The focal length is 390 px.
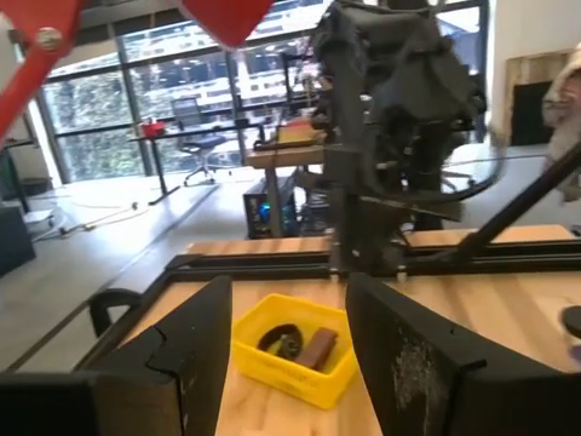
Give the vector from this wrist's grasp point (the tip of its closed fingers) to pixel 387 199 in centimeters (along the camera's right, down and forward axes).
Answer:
(10.2, -4.0, 32.0)

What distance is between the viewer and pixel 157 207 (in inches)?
171.34

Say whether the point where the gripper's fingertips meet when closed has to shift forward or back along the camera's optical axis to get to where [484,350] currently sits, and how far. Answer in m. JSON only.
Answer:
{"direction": "back", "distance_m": 0.043}

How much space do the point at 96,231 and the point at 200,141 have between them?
1.627 metres

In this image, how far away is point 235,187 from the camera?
186.12 inches

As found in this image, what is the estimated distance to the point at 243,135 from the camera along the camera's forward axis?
456.9 cm

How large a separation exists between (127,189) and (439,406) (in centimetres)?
528.1

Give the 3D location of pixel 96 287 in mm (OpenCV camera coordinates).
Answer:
(-1378, 494, 2662)

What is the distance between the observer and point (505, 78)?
149.57 inches

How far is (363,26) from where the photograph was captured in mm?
424

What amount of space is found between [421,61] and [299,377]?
0.329 meters

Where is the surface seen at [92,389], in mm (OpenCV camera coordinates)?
(-17, 15, 33)

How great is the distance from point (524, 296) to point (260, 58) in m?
4.232

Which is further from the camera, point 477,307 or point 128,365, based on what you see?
point 477,307

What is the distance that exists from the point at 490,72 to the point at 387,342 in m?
4.359

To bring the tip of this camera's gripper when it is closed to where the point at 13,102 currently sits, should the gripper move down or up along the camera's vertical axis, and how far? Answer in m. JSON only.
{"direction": "up", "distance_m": 0.074}

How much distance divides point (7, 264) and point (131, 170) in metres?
2.088

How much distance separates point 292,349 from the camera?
1.577 ft

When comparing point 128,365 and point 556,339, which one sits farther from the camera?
point 556,339

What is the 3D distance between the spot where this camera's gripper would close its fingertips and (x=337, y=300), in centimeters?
52.0

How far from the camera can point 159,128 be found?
464.2 centimetres

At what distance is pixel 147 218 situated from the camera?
159.55 inches

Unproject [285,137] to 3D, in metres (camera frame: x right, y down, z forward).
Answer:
(-0.034, -0.444, 2.178)

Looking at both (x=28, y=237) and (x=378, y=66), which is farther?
(x=28, y=237)

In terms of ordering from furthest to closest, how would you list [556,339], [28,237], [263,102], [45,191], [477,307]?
1. [45,191]
2. [263,102]
3. [28,237]
4. [477,307]
5. [556,339]

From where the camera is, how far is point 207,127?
4.610 m

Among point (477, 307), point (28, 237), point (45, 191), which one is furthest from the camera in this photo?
point (45, 191)
